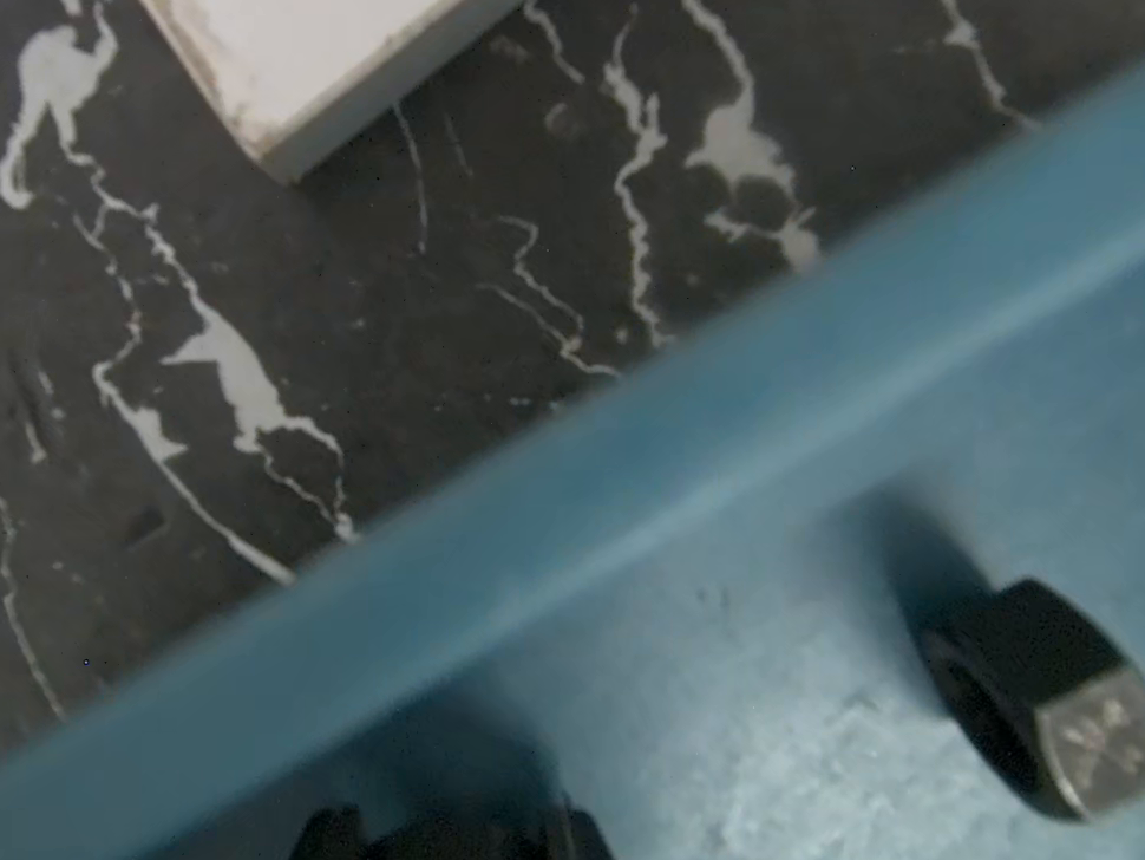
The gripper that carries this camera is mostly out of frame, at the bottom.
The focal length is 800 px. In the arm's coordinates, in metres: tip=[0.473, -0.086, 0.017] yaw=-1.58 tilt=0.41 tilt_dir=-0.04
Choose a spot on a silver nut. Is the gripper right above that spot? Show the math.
Silver nut: at (1060, 712)
Where the gripper would land: (459, 848)
Gap right in the image: about 0.059 m
Gap up in the image: about 0.023 m
Image right, in the arm's axes = (cos(yaw), sin(yaw)) = (cos(-1.58), sin(-1.58)) = (-0.009, -1.000)
Image up, in the arm's axes = (-sin(yaw), cos(yaw)) = (1.000, -0.009)
Move = gap right * image right + gap up * image up = 0.059 * (-0.009, -1.000) + 0.023 * (1.000, -0.009) = (0.022, -0.059) m
Target = tip + move = (0.473, -0.086) + (0.022, -0.059) = (0.495, -0.145) m
Distance to move = sqrt(0.022^2 + (-0.059)^2) = 0.063 m
Lined up (within 0.02 m)? 0.063 >= 0.02, so no
